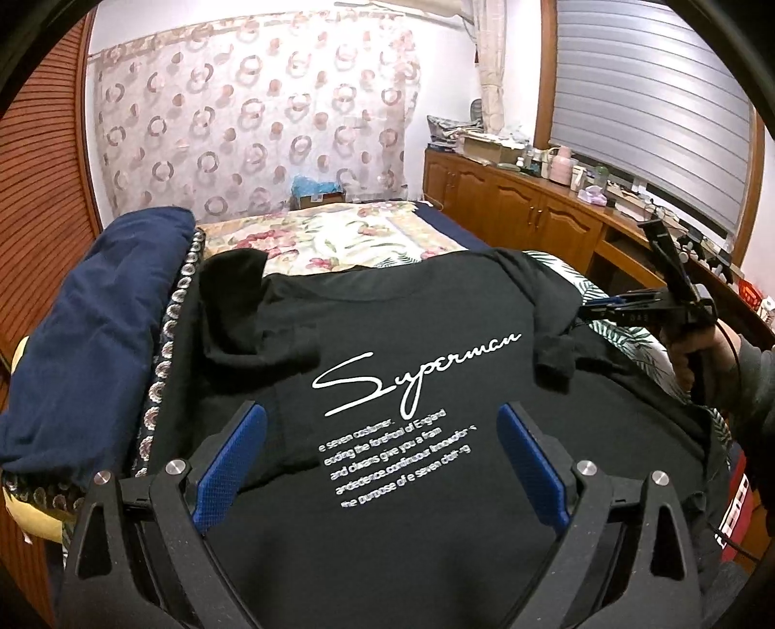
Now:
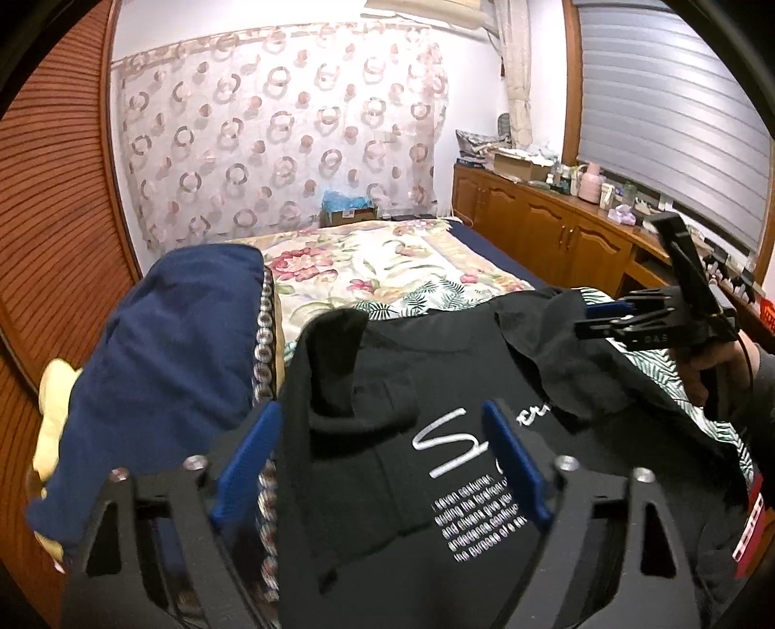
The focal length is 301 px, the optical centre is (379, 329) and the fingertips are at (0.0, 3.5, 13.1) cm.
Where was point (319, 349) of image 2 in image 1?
[219, 287]
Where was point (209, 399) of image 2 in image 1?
[120, 325]
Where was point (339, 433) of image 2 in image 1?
[235, 365]
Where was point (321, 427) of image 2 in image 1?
[220, 359]
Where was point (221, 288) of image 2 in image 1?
[148, 240]
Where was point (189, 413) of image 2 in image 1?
[104, 337]
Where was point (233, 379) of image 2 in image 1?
[140, 307]
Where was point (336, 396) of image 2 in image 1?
[240, 335]
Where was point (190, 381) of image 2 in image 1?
[110, 314]
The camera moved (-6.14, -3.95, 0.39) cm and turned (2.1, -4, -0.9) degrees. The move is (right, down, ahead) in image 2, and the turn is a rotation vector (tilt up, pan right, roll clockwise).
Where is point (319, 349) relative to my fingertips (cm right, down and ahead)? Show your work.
Same point in image 1: (219, 287)
Lens distortion: too large to triangulate
Estimated depth ~ 19.8 cm
Right of the camera = (x - centre x) * depth / focal length = (319 - 379) * 19.8 / 301 = -3.9 cm
Down from the camera = (y - centre y) * depth / focal length = (349 - 329) * 19.8 / 301 = 1.3 cm
Offset = (right, down, depth) - fingertips = (-3.9, 1.3, 19.8) - (0.0, 3.5, 13.1) = (-3.9, -2.2, 6.7) cm
Between the fingers? no
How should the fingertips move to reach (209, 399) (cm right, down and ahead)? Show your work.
Same point in image 1: (120, 325)
Lens distortion: too large to triangulate
Estimated depth ~ 14.9 cm
Right of the camera ~ -9.7 cm
Down from the camera ~ 4.0 cm
Offset = (right, down, depth) - fingertips = (-9.7, 4.0, 14.9) - (0.0, 3.5, 13.1) = (-9.7, 0.5, 1.8) cm
Between the fingers? no
